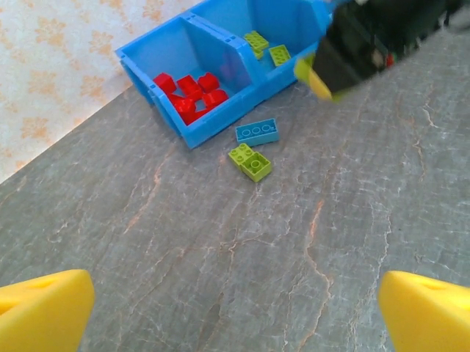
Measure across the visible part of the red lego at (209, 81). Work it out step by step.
True span ≈ 3.5 cm
Opposite edges: (201, 87), (216, 77)
Span in the image = sqrt((216 - 201)^2 + (87 - 77)^2) = 18 px
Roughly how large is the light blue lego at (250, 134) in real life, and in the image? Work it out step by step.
True span ≈ 6.4 cm
Opposite edges: (236, 138), (276, 129)
Span in the image = sqrt((276 - 236)^2 + (138 - 129)^2) = 41 px
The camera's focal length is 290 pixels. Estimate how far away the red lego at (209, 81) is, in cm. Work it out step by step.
Distance = focal length * true span / span in the image = 290 * 3.5 / 18 = 56.4 cm
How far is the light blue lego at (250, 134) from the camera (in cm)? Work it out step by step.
Distance = focal length * true span / span in the image = 290 * 6.4 / 41 = 45.3 cm
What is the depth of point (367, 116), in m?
0.445
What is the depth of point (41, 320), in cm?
7.1
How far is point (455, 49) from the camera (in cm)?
48.3
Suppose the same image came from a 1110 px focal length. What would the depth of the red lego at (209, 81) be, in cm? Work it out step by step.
Distance = focal length * true span / span in the image = 1110 * 3.5 / 18 = 215.8 cm
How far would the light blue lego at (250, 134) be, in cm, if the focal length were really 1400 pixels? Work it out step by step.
Distance = focal length * true span / span in the image = 1400 * 6.4 / 41 = 218.5 cm
